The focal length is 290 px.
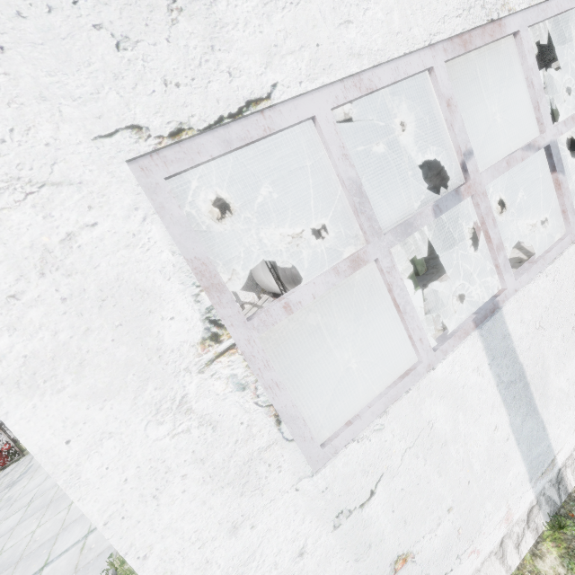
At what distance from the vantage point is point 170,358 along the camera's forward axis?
177 centimetres

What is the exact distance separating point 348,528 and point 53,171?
10.5ft

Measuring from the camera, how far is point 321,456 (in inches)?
88.1

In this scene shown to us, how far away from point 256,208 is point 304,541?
19965 mm

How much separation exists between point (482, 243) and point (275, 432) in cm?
272

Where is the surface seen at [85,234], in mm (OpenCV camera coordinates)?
(-1111, -294, 1583)

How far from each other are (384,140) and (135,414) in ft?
91.2

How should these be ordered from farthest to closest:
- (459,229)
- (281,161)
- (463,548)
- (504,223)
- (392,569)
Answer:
(281,161)
(459,229)
(504,223)
(463,548)
(392,569)

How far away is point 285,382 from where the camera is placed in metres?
3.38

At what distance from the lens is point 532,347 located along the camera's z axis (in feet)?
10.2

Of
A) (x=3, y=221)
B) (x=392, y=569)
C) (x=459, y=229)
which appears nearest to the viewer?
(x=3, y=221)

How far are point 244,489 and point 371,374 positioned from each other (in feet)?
19.0

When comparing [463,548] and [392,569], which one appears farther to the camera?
[463,548]

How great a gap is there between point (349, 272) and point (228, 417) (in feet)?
4.47

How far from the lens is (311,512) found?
2184 millimetres

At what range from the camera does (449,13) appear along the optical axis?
249 centimetres

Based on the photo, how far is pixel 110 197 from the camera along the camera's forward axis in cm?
162

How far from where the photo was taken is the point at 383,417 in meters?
2.40

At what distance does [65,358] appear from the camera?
5.16 feet

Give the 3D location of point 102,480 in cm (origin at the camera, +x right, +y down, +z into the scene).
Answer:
(-107, 111, 166)

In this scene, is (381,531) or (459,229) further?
(459,229)

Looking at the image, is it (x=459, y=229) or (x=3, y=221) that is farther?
(x=459, y=229)

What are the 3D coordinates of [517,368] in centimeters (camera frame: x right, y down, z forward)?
(243, 86, 304)
